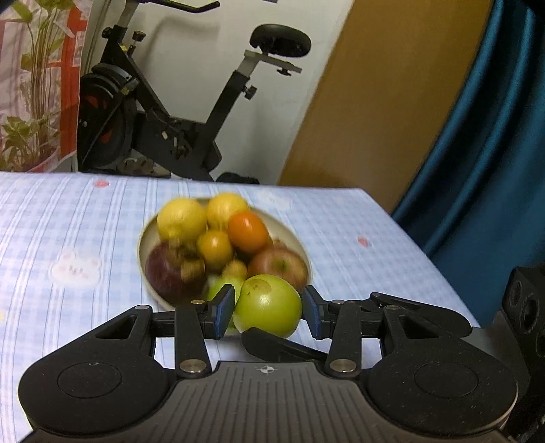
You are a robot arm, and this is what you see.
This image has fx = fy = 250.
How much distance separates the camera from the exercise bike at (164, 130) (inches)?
27.3 in
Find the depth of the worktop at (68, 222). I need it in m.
0.248 m
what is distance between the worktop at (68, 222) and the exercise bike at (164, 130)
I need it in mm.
540 mm
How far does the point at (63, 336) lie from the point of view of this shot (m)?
0.156 m
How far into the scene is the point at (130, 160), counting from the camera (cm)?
110.1 cm
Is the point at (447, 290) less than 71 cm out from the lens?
Yes
